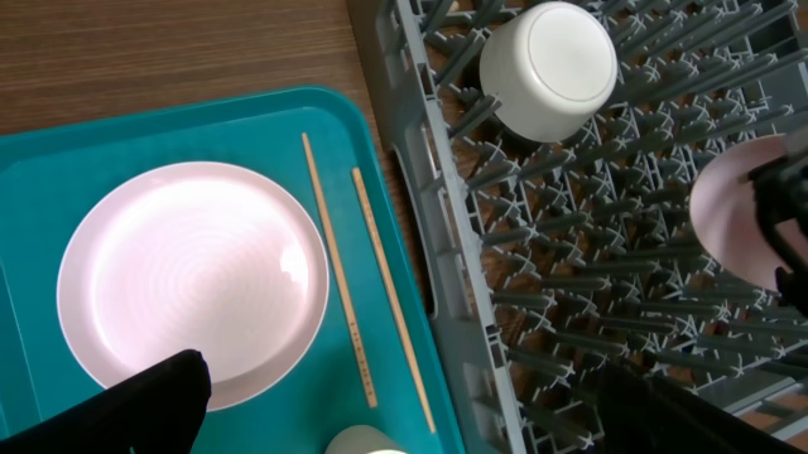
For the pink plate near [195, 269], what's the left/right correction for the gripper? left: 0.164 meters
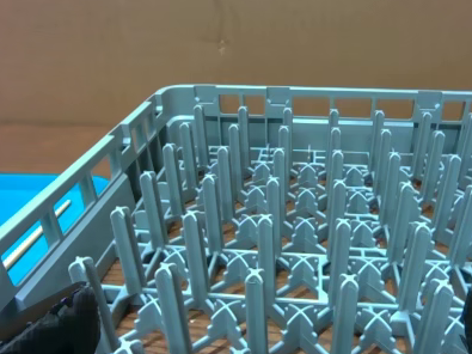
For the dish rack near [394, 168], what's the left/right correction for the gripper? right: 0.105 meters
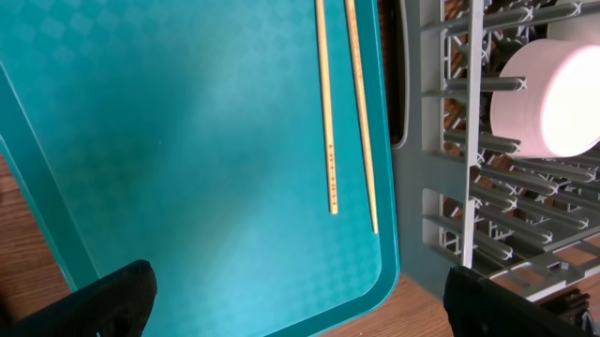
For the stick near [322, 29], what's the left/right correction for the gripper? right: 0.019 meters
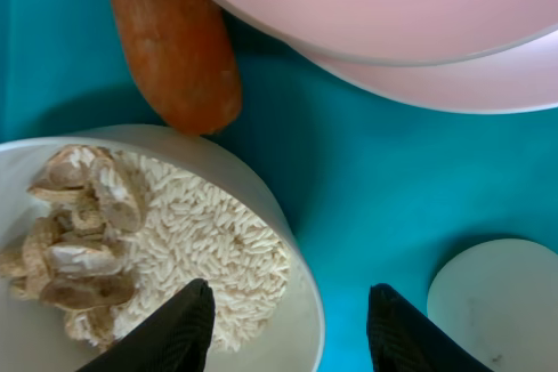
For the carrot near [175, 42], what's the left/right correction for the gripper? left: 0.028 meters
